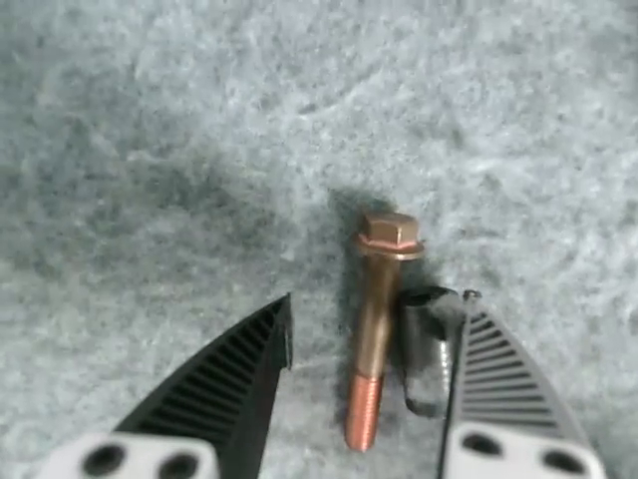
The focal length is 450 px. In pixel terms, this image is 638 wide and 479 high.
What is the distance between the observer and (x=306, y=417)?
14.0cm

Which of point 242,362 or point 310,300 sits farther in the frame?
point 310,300

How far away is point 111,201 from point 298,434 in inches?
3.55

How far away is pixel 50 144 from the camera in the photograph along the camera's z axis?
124mm

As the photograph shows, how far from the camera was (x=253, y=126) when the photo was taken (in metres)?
0.123

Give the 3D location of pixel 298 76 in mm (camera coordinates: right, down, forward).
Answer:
(-5, -44, 121)

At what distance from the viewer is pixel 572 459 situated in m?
0.072

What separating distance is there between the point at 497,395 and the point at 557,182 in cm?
7.0

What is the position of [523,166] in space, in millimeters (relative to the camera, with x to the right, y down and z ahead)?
(57, -20, 126)

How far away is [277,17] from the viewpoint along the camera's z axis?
0.119m

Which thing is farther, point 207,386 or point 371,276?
point 371,276

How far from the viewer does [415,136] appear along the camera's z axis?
12.4cm

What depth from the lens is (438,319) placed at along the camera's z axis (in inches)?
4.81

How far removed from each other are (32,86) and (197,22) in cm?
4.8

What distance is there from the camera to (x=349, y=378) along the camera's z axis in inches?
5.40

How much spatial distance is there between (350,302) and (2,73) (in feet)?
0.377

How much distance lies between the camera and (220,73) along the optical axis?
0.121 metres

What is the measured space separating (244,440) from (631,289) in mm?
118

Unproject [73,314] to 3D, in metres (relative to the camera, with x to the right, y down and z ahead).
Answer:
(-0.072, 0.022, 0.134)

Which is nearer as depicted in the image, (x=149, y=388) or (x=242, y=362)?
(x=242, y=362)

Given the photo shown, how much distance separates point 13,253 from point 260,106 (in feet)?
0.273
